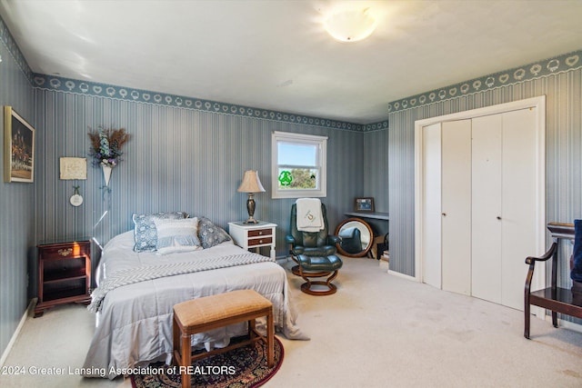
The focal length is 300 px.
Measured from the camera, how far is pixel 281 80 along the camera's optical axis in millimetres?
3486

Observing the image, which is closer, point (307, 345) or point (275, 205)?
point (307, 345)

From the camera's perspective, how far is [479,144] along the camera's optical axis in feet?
11.5

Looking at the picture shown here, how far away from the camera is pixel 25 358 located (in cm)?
225

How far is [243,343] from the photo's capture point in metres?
2.26

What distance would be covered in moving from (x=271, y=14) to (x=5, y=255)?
2.67 m

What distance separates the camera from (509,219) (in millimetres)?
3258

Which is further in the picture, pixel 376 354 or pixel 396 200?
pixel 396 200

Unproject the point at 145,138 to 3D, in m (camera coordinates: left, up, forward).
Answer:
(1.89, 0.72, 3.91)

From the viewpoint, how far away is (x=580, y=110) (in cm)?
272

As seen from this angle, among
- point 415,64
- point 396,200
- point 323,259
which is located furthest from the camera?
point 396,200

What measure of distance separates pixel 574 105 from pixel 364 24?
7.23 feet

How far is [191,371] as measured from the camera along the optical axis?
2.09 metres

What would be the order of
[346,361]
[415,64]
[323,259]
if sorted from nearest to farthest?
1. [346,361]
2. [415,64]
3. [323,259]

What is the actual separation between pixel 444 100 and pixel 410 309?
2542 mm

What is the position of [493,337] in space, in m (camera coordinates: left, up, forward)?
(-1.74, -1.24, 2.60)

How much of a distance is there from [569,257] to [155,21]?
4055 millimetres

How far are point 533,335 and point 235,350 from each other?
2.56 meters

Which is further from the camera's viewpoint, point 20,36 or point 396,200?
point 396,200

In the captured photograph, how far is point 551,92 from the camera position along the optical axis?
290 centimetres

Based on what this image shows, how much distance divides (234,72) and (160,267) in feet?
6.89

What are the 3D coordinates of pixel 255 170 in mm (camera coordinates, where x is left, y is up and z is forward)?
(556, 375, 4801)

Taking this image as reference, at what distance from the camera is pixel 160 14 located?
7.02ft
